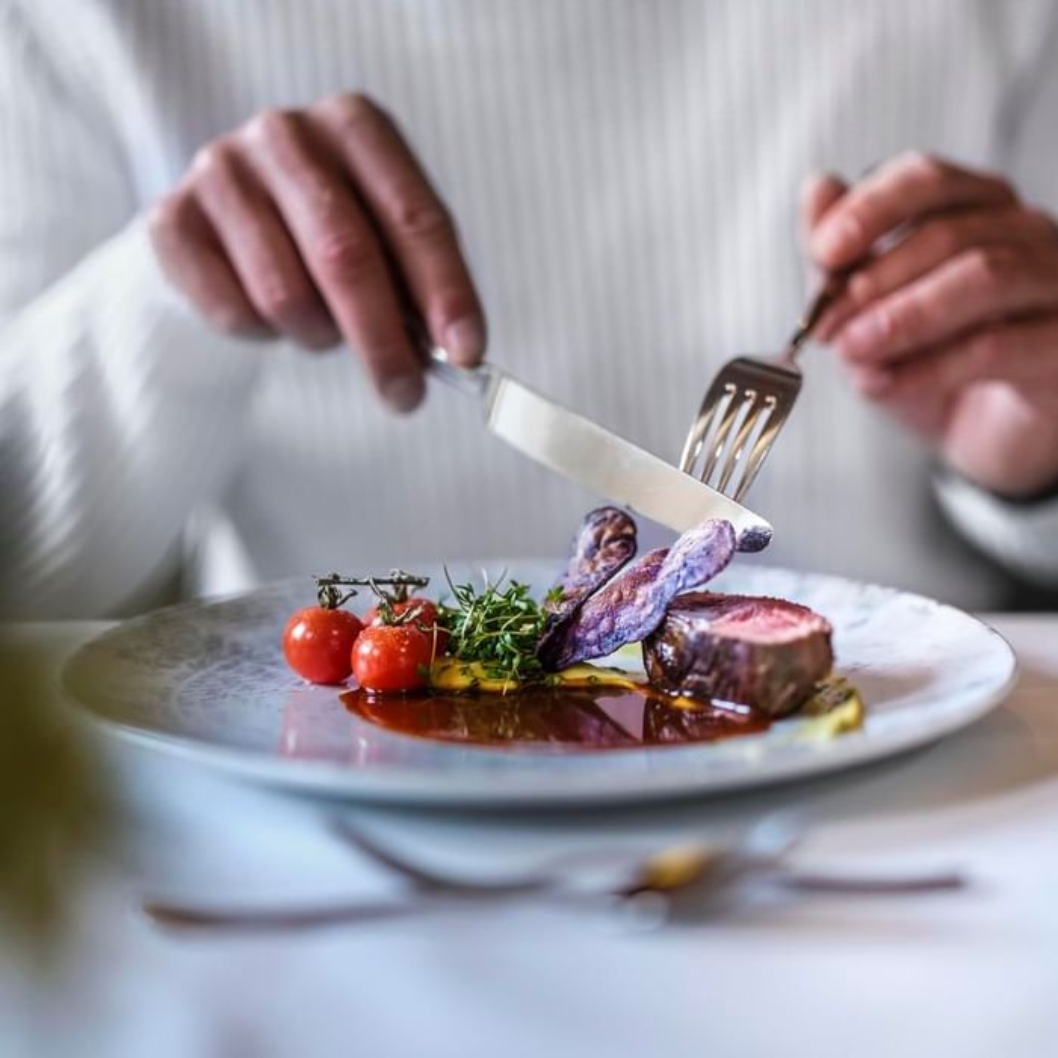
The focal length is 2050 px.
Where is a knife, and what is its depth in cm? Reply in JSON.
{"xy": [596, 455], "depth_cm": 65.5}
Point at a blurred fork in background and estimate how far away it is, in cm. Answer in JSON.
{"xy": [750, 408], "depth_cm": 68.2}
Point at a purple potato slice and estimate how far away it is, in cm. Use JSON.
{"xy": [638, 596], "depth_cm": 56.9}
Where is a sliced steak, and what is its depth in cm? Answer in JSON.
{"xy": [739, 650], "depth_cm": 53.2}
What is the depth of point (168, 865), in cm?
46.5
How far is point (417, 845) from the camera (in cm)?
47.0
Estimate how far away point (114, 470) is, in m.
0.925
